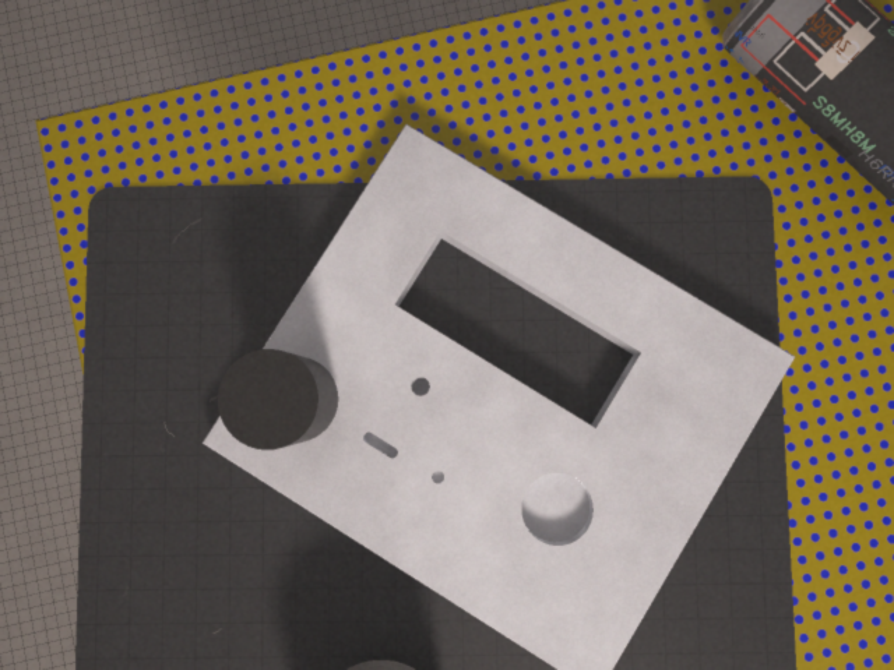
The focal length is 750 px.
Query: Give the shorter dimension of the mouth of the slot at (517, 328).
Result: About 4 cm.
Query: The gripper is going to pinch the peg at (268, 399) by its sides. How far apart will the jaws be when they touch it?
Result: About 4 cm.
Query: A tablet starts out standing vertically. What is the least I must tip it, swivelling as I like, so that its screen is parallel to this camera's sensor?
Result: About 85°.
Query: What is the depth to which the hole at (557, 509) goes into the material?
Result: About 1 cm.
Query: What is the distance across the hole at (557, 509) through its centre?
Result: About 3 cm.
